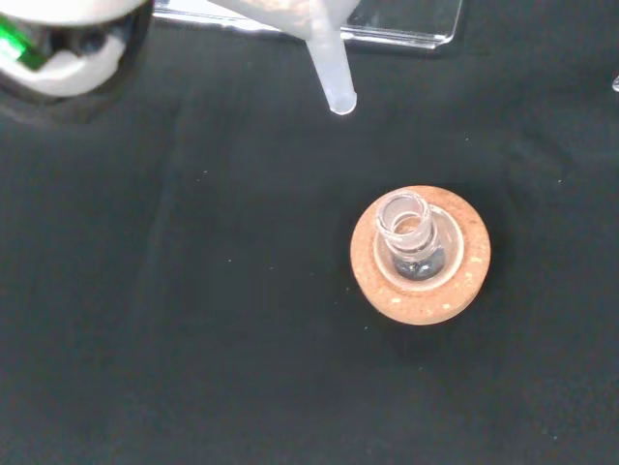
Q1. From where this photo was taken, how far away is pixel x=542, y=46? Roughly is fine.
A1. It's roughly 39 centimeters from the lens.

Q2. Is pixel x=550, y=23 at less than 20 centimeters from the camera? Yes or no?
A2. No

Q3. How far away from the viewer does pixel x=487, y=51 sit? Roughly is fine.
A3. Approximately 40 centimeters.

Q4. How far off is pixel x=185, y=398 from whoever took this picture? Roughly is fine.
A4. Somewhere near 36 centimeters.

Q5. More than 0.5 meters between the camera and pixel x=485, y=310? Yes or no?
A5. No

